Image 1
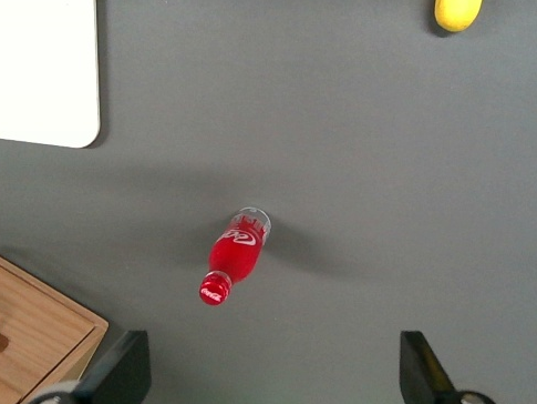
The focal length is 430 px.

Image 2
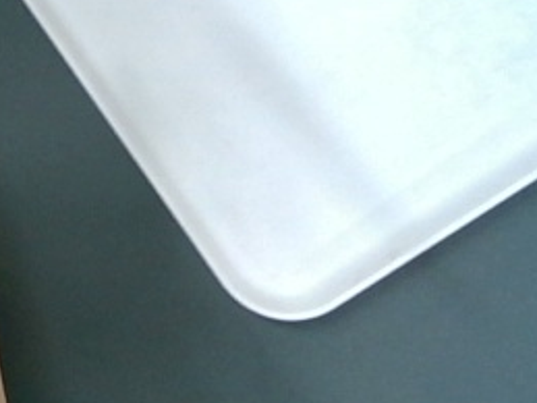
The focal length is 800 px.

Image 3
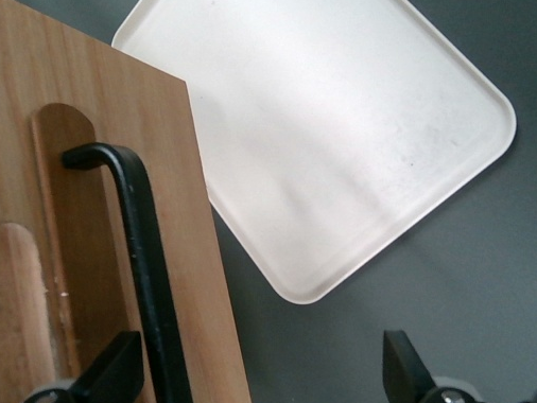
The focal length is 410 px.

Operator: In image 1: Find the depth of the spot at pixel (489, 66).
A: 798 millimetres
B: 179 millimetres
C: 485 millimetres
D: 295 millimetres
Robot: C
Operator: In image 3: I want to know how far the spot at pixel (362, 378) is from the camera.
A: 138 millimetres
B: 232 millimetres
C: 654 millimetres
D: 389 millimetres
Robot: D
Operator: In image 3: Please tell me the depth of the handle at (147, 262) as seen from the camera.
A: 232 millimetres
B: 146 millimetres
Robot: B
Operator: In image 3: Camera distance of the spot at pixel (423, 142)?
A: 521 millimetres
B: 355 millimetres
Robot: B
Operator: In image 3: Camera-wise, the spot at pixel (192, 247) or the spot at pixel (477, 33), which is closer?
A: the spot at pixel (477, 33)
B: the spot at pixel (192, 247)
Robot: B
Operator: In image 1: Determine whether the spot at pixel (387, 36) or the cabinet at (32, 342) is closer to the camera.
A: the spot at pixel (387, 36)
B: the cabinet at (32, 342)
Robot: A
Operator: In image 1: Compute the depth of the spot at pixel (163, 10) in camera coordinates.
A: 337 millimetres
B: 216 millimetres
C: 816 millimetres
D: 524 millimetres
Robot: D
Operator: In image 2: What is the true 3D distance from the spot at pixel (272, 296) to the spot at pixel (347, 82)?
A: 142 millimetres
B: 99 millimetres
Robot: B
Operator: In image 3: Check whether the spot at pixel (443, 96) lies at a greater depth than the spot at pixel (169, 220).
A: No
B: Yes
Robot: B
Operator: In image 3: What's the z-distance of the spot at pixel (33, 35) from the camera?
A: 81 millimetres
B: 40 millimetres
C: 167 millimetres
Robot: C
